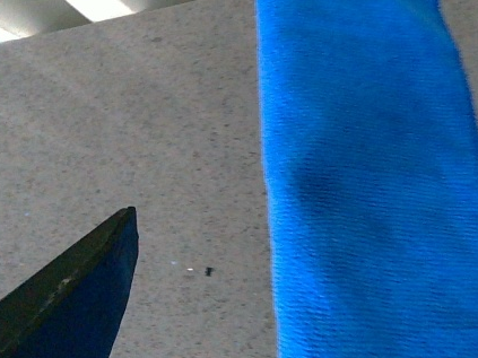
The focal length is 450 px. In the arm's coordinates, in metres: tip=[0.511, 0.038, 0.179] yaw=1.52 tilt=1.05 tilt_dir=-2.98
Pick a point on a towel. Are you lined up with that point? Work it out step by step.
Towel: pixel (391, 291)
Going straight down, the gripper lands at: (374, 297)
Error right in the image: about 0.007 m
Error up in the image: about 0.003 m
Image right, in the arm's axes = (cos(yaw), sin(yaw)) = (cos(1.52), sin(1.52)) = (0.051, 0.999)
Image up, in the arm's axes = (-sin(yaw), cos(yaw)) = (-0.999, 0.051)
Move = error right * image right + error up * image up = 0.007 * (0.051, 0.999) + 0.003 * (-0.999, 0.051) = (-0.003, 0.007) m
Target = tip + move = (0.511, 0.038) + (-0.003, 0.007) = (0.508, 0.045) m
Distance to move = sqrt((-0.003)^2 + 0.007^2) = 0.008 m
Lined up (within 0.02 m)? 0.008 < 0.02, so yes
